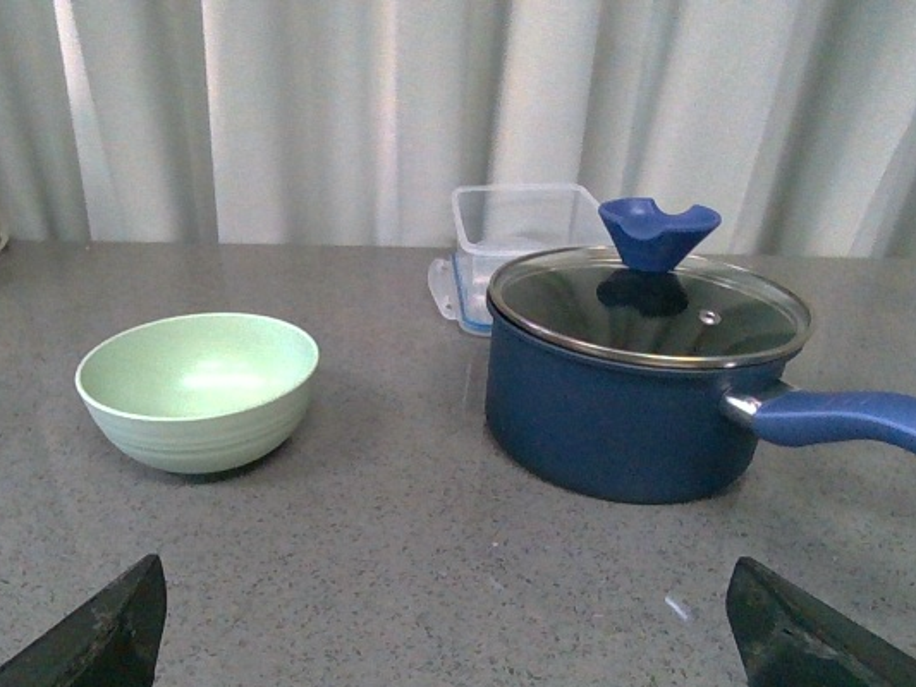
Input: The dark navy pot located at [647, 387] sits on which side of the fingers, left or right? Answer in a sentence.
Output: Relative to the end effector, the dark navy pot falls on the right.
Input: In order to align with the green bowl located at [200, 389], should the arm translate left or right? Tell me briefly.
Output: Measured against the claw, the green bowl lies left.
Input: Determine if the end effector, advanced 20 centimetres along its pointing direction, would still be short of the green bowl.
Output: Yep.
Input: How far in front of the tool tip does the dark navy pot sit along the gripper's axis, ignoring sideways offset? Answer in a sentence.
Output: The axial distance from the jaws to the dark navy pot is 21.7 centimetres.
